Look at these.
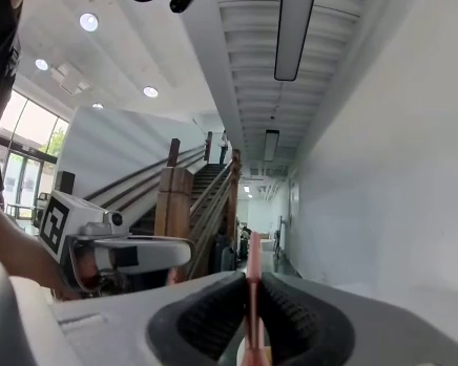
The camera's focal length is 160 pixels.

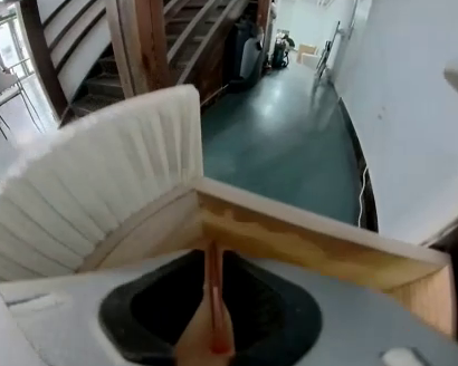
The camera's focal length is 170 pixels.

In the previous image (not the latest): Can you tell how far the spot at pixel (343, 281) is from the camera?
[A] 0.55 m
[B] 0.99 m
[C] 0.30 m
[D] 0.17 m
[B] 0.99 m
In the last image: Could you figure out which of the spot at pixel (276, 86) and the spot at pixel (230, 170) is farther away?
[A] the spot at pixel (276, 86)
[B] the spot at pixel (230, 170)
[A] the spot at pixel (276, 86)
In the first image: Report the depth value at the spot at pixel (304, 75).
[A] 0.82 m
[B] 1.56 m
[B] 1.56 m
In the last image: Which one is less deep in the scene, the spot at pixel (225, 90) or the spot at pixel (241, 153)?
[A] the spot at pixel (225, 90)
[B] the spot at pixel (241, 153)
[B] the spot at pixel (241, 153)
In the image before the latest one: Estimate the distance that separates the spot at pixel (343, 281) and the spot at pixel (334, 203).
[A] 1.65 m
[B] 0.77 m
[B] 0.77 m
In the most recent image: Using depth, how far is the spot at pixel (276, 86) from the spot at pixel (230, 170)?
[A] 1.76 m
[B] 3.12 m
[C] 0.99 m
[A] 1.76 m
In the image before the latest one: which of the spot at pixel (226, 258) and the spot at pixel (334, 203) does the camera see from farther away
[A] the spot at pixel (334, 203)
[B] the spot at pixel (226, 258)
[B] the spot at pixel (226, 258)
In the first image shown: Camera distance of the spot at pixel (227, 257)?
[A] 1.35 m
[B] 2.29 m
[B] 2.29 m
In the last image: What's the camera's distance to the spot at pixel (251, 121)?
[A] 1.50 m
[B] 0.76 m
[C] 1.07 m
[A] 1.50 m
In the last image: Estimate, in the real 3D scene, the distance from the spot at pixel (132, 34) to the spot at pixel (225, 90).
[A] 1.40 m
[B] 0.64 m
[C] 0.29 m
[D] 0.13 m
[A] 1.40 m
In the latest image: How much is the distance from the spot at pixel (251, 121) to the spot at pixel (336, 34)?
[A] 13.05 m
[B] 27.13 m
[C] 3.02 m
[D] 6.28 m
[C] 3.02 m
